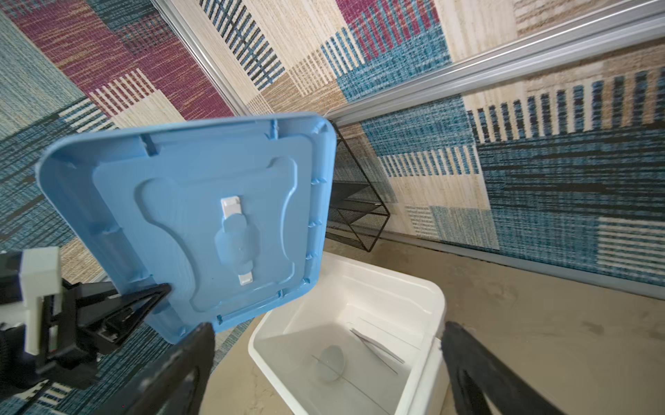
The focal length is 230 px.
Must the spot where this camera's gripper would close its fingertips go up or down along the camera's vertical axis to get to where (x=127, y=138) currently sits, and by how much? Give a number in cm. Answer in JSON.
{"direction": "up", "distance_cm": 10.1}

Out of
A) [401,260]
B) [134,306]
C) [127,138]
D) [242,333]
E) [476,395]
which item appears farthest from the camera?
[242,333]

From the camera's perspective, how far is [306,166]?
27.9cm

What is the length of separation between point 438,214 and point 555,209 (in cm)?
21.0

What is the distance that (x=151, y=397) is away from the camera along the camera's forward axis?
62 millimetres

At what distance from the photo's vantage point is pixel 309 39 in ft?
1.459

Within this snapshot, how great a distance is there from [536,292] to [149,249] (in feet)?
1.959

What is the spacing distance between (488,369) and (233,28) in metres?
0.707

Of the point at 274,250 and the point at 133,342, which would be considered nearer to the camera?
the point at 274,250

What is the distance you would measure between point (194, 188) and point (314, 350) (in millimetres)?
467

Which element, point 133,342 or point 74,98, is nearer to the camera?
point 74,98

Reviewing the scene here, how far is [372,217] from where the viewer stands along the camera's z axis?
70.1cm

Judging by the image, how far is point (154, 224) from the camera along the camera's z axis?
0.242 metres

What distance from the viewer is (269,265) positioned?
0.351m

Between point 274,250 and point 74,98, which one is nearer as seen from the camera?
point 274,250

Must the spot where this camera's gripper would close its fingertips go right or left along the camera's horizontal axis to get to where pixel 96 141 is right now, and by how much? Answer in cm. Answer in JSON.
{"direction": "left", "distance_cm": 18.2}

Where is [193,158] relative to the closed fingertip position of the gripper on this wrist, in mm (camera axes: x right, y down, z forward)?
(-127, -91, 127)

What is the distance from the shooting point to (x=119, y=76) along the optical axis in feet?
1.967

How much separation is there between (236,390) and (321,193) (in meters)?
0.614

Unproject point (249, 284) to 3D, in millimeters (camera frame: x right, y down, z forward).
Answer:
(-119, 113, 353)

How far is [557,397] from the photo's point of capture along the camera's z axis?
0.318m

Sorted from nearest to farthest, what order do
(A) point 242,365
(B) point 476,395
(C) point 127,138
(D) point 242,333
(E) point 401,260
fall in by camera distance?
1. (B) point 476,395
2. (C) point 127,138
3. (E) point 401,260
4. (A) point 242,365
5. (D) point 242,333

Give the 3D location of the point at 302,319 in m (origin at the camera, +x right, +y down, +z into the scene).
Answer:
(-0.063, 0.252, 0.547)

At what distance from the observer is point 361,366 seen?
48.7cm

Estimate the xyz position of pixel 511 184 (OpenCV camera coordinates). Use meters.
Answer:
(0.317, -0.033, 0.406)

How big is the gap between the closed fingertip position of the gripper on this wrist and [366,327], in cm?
50.6

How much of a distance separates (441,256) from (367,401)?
0.330 metres
